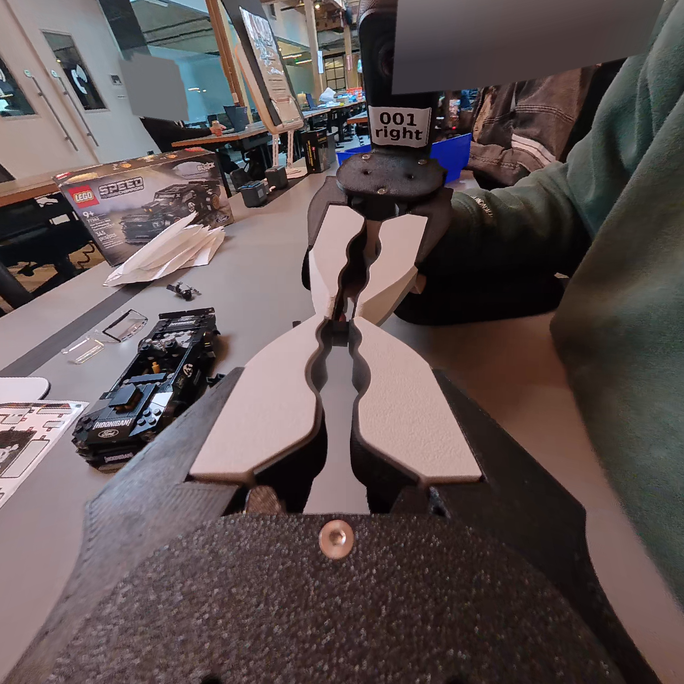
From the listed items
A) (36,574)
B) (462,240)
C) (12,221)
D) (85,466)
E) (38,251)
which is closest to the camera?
(36,574)

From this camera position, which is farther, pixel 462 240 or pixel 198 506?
pixel 462 240

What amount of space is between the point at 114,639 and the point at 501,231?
0.357 meters

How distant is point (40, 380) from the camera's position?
0.304 metres

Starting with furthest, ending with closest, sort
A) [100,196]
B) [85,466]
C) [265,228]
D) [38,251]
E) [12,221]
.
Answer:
[38,251]
[12,221]
[265,228]
[100,196]
[85,466]

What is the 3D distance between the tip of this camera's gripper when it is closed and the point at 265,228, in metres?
0.558

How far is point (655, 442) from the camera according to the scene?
15.9cm

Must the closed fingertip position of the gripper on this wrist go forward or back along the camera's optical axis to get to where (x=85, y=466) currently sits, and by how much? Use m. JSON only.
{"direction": "forward", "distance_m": 0.078}

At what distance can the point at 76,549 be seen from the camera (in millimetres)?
177

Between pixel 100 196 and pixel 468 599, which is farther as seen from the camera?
pixel 100 196

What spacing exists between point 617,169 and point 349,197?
22.9 cm

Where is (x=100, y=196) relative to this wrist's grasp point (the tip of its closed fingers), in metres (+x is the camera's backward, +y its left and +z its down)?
(-0.339, 0.404, -0.236)

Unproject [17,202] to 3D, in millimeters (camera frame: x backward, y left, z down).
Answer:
(-1275, 1442, -621)

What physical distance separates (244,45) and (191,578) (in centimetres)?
127.1

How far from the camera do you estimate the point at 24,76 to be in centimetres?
349.9

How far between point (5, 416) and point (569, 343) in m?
0.497

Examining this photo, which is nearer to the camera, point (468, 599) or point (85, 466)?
point (468, 599)

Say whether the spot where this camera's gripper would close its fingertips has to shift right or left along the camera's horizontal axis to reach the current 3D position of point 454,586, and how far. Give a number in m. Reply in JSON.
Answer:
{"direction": "right", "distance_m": 0.019}

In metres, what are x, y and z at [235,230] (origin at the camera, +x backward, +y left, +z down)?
(-0.633, 0.235, -0.247)

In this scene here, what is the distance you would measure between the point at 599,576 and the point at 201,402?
0.662 ft

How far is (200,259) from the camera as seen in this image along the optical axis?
505mm

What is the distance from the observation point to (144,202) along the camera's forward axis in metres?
0.529

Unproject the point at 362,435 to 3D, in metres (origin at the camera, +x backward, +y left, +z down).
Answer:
(-0.072, -0.005, 0.023)

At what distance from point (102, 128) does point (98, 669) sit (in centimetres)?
645.4

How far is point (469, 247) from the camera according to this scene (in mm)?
300

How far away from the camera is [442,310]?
0.967ft

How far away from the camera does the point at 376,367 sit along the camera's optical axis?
0.312ft
